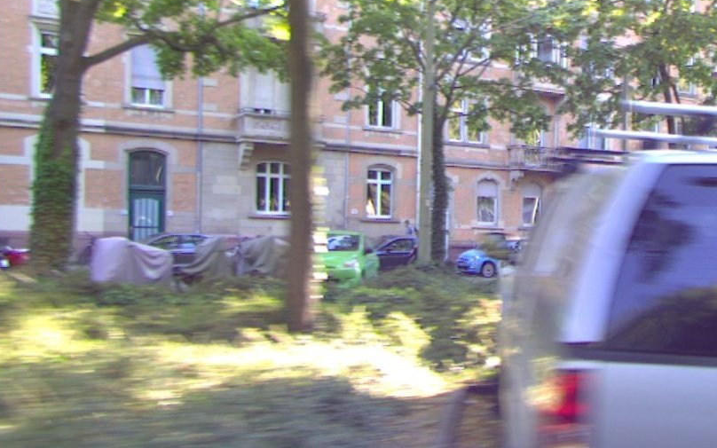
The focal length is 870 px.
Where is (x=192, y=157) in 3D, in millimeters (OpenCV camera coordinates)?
(-5994, -2374, 34886)

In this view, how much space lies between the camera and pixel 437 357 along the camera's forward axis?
802 cm

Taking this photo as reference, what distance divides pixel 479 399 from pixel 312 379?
1.87m

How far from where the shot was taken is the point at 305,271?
25.0 feet

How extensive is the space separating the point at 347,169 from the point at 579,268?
34.8 meters

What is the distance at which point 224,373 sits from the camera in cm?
537

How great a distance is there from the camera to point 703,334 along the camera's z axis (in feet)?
6.99

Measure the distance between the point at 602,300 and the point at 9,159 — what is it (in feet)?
108

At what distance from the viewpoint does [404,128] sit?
38.0 meters

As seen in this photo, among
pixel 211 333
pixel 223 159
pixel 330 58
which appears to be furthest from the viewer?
pixel 223 159

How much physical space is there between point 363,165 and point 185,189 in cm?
718

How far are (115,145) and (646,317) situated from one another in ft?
109

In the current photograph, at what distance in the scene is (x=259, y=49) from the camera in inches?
913

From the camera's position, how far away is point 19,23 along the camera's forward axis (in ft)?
108

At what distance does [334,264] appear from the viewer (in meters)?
20.4

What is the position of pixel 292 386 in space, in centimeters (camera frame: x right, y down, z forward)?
(-36, 89, 515)

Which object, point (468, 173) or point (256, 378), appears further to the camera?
point (468, 173)

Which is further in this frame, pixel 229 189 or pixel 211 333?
pixel 229 189

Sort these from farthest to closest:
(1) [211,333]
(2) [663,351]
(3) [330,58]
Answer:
1. (3) [330,58]
2. (1) [211,333]
3. (2) [663,351]

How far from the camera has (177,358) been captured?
5870 mm

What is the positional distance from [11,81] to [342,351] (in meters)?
28.8

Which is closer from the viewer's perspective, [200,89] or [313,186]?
[313,186]

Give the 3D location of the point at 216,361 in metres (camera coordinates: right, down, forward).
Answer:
(-0.87, 0.84, 5.83)
